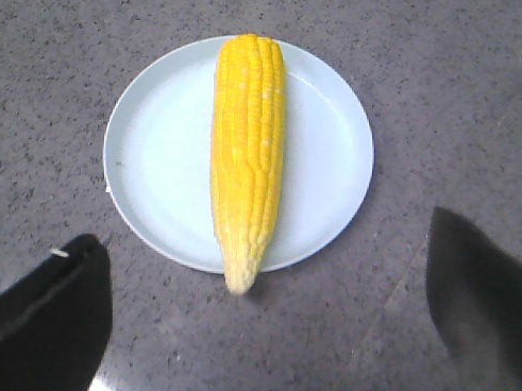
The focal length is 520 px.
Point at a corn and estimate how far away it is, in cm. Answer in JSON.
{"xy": [248, 131], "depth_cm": 32.7}
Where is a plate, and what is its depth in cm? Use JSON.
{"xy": [157, 134], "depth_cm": 37.7}
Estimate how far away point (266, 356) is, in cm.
31.2
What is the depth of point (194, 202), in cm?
35.3
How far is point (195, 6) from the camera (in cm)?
44.2
